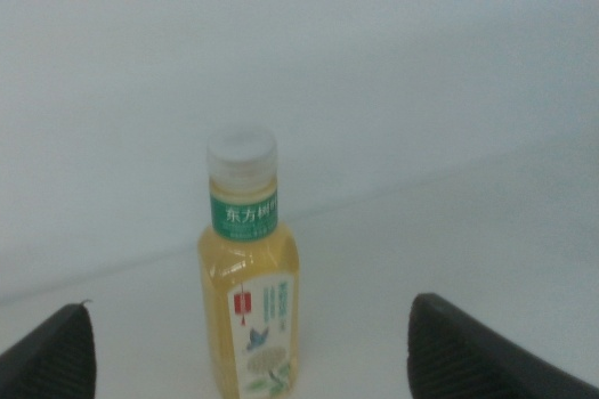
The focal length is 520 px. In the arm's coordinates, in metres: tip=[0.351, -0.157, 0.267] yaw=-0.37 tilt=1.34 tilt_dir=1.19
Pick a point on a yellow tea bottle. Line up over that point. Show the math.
Yellow tea bottle: pixel (248, 250)
Where the gripper would land: below the image
Gap right in the image ≈ 0.004 m
Gap up in the image ≈ 0.155 m
Image right, in the arm's axes = (cos(yaw), sin(yaw)) = (cos(-0.37), sin(-0.37)) = (0.932, -0.362)
Image up, in the arm's axes = (-sin(yaw), cos(yaw)) = (0.362, 0.932)
Move = gap right × image right + gap up × image up = 0.004 × (0.932, -0.362) + 0.155 × (0.362, 0.932) = (0.060, 0.143) m
Target = tip + move = (0.351, -0.157) + (0.060, 0.143) = (0.411, -0.014) m
Length of the move = √(0.060² + 0.143²) = 0.155 m
Lined up before the move (within 0.02 m)? 0.155 ≥ 0.02, so no
